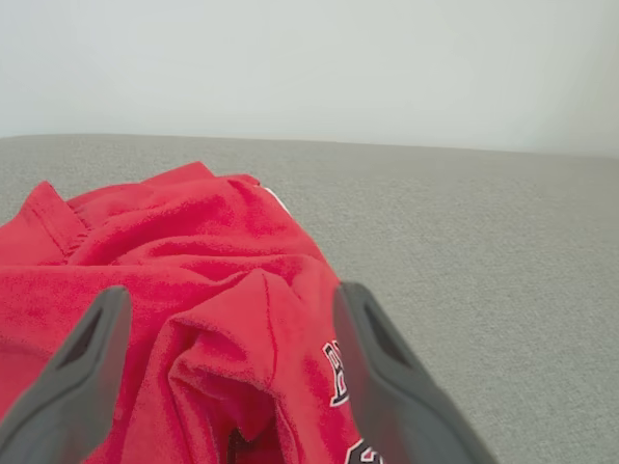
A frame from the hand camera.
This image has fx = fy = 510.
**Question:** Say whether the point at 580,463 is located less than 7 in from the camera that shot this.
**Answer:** nope

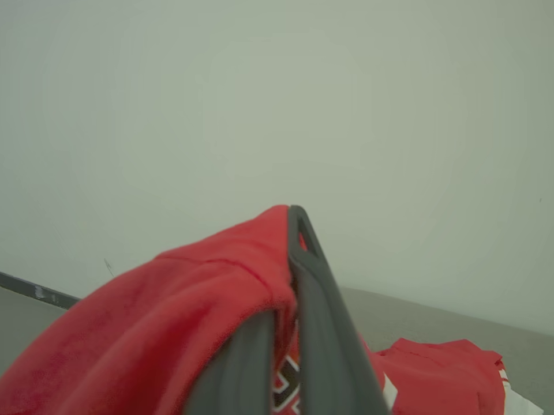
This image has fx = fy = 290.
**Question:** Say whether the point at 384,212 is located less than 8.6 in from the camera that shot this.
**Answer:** nope

